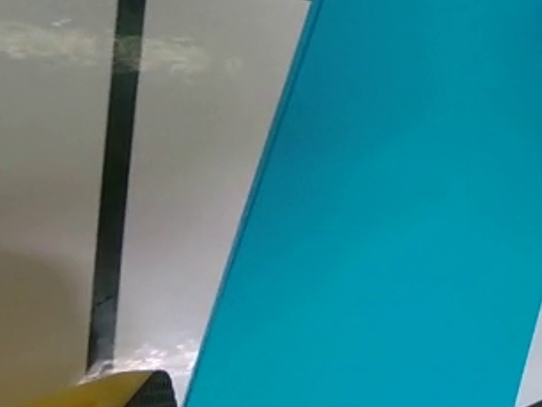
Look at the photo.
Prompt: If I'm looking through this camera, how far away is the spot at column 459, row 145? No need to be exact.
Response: 14cm

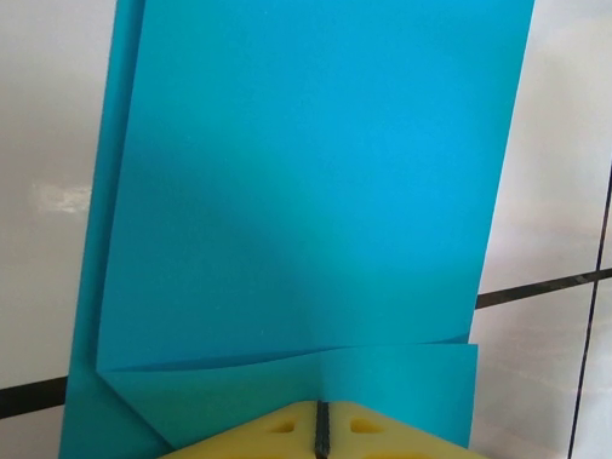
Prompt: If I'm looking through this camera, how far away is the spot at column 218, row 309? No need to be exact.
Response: 8cm

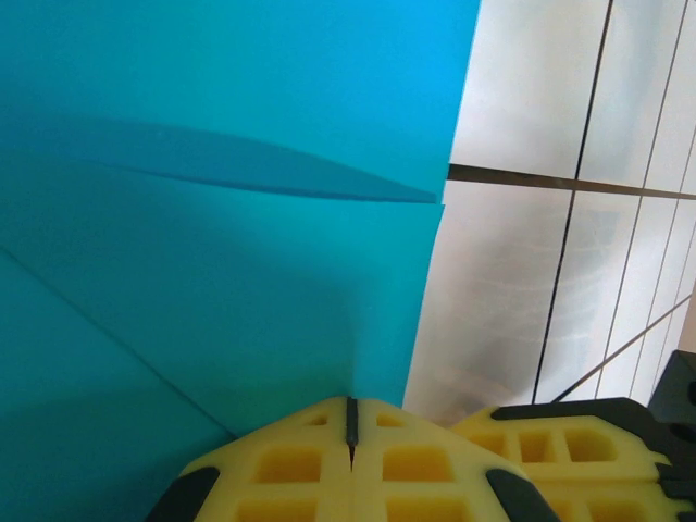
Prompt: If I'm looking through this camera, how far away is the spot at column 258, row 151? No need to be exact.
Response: 7cm

